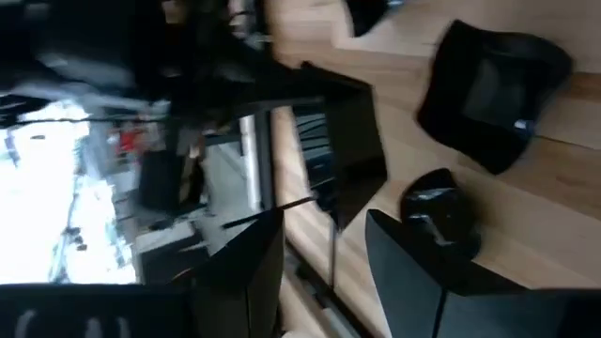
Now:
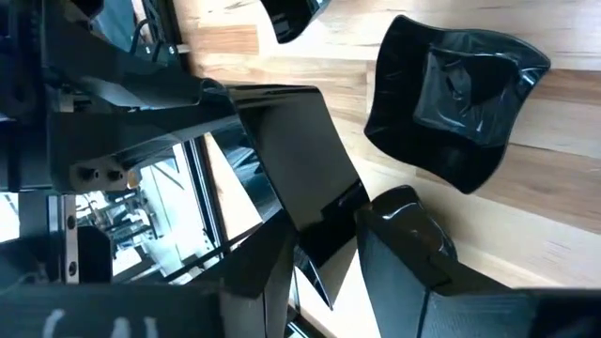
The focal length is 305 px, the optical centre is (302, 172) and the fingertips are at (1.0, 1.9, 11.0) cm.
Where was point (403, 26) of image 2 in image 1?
[458, 29]
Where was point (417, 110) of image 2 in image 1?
[465, 102]
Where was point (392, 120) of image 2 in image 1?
[441, 110]
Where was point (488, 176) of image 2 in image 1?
[515, 160]
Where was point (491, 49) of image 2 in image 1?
[530, 51]
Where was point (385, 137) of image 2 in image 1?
[434, 124]
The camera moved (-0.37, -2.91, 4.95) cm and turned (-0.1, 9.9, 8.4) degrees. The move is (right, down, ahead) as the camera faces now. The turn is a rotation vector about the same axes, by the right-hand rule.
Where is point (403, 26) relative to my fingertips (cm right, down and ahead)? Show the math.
In image 1: (458, 29)
Lens distortion: small
Without the rotation = (458, 29) rotated by (0.1, -9.9, -8.4) degrees = (376, 21)
Disparity in x = 376 - 403 = -27 px
Pixels from centre = 376 - 302 = 74 px
Depth = (focal length * move right - pixels from centre * move ahead) / disparity = (305 * (-0.37) - 74 * 4.95) / (-27) = (-112.85 - 366.3) / (-27) = -479.15 / (-27) = 17.7 cm
Right of the camera = (x - centre x) * depth / focal length = (403 - 302) * 17.7 / 305 = 5.9 cm
Down from the camera = (y - centre y) * depth / focal length = (26 - 172) * 17.7 / 305 = -8.5 cm
From the fingertips = (right, down, depth) - fingertips = (5.9, -8.5, 17.7) - (1.0, 1.9, 11.0) = (4.9, -10.4, 6.7) cm
Would closing now pinch that exact spot? no
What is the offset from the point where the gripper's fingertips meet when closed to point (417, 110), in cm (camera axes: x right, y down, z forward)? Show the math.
In image 1: (465, 102)
Lens distortion: small
Without the rotation = (465, 102) rotated by (0.1, -9.9, -8.4) degrees = (392, 88)
Disparity in x = 392 - 417 = -25 px
Pixels from centre = 392 - 302 = 90 px
Depth = (focal length * move right - pixels from centre * move ahead) / disparity = (305 * (-0.37) - 90 * 4.95) / (-25) = (-112.85 - 445.5) / (-25) = -558.35 / (-25) = 22.3 cm
Right of the camera = (x - centre x) * depth / focal length = (417 - 302) * 22.3 / 305 = 8.4 cm
Down from the camera = (y - centre y) * depth / focal length = (110 - 172) * 22.3 / 305 = -4.5 cm
From the fingertips = (right, down, depth) - fingertips = (8.4, -4.5, 22.3) - (1.0, 1.9, 11.0) = (7.4, -6.4, 11.3) cm
Would closing now pinch that exact spot? no
